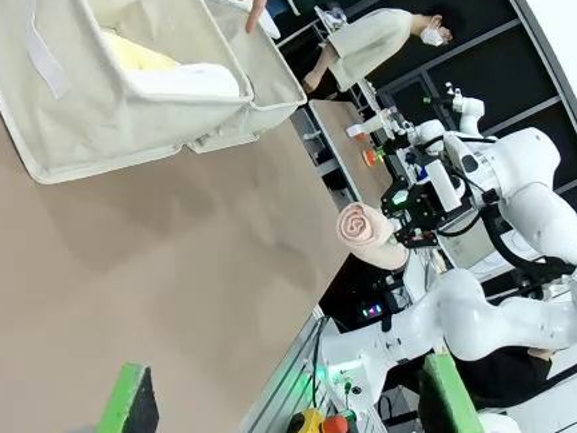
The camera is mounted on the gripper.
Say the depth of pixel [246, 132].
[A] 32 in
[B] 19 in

A

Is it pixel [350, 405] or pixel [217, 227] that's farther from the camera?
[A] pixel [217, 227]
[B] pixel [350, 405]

B

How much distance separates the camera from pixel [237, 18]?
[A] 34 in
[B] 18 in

A

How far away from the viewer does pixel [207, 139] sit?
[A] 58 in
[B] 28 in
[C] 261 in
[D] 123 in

B

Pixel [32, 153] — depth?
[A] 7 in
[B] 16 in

B

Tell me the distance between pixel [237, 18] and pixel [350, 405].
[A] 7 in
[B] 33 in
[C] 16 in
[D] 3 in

B

